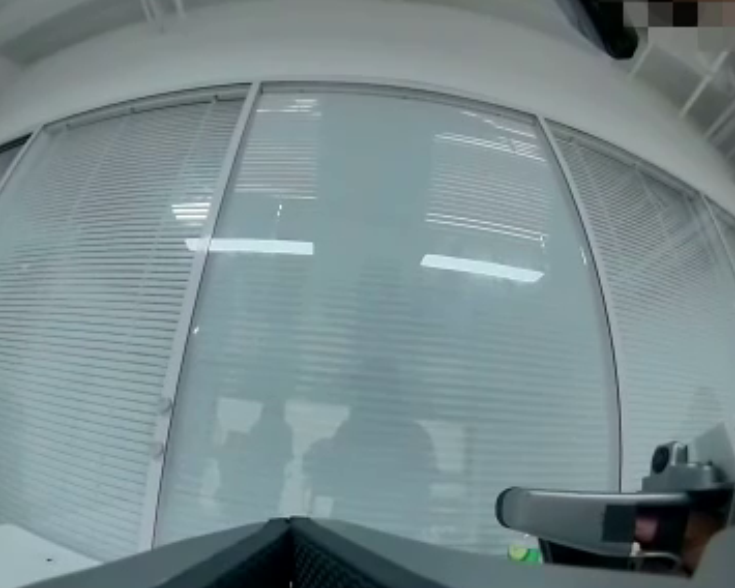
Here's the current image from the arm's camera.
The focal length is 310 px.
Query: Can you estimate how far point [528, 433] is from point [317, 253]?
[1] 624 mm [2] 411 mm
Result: [1] 624 mm
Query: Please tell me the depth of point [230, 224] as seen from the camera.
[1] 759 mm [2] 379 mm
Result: [1] 759 mm
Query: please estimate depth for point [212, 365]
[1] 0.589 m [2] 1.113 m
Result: [1] 0.589 m
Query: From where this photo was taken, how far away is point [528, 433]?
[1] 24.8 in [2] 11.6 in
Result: [1] 24.8 in
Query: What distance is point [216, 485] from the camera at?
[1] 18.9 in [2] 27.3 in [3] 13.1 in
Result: [1] 18.9 in
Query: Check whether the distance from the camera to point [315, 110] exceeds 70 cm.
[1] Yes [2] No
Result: [1] Yes
